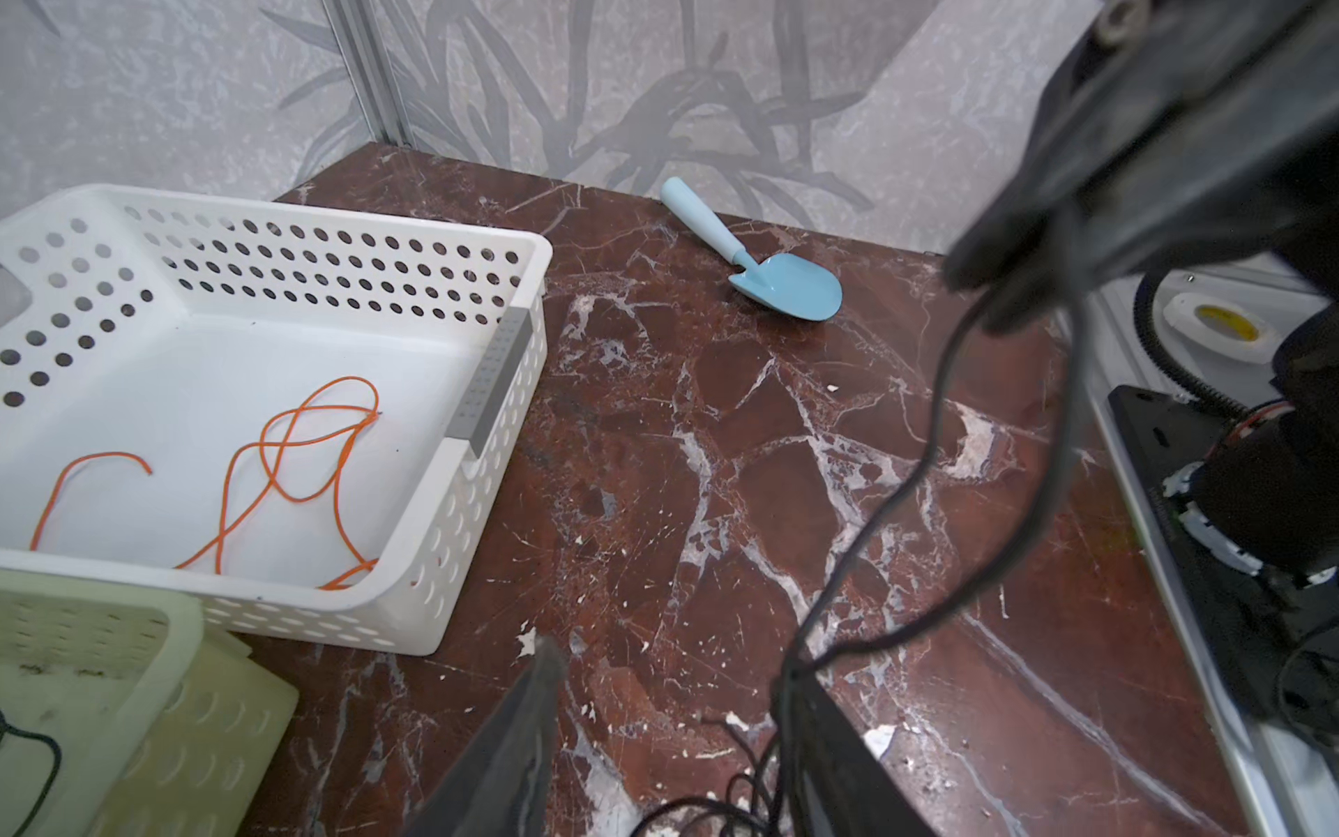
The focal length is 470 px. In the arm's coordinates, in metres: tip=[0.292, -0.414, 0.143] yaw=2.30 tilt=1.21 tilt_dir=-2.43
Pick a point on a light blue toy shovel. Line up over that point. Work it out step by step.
Light blue toy shovel: at (783, 290)
Spot straight below the gripper: (657, 780)
Gap right in the picture ≈ 0.100 m
Gap up in the picture ≈ 0.304 m
Picture right, in the arm's axes = (cos(yaw), sin(yaw)) = (cos(2.30), sin(2.30)) = (-0.666, 0.746)
Picture up, in the arm's axes = (-sin(yaw), cos(yaw)) = (-0.746, -0.666)
Move = gap right · picture right + gap up · picture up = 0.100 · (-0.666, 0.746) + 0.304 · (-0.746, -0.666) = (-0.293, -0.128) m
New position = tip + move = (0.292, -0.414) + (-0.293, -0.128) = (-0.001, -0.542) m
Distance to move = √((-0.293)² + (-0.128)²) = 0.320 m
Lined up to begin with (within 0.02 m)? 0.320 ≥ 0.02, so no
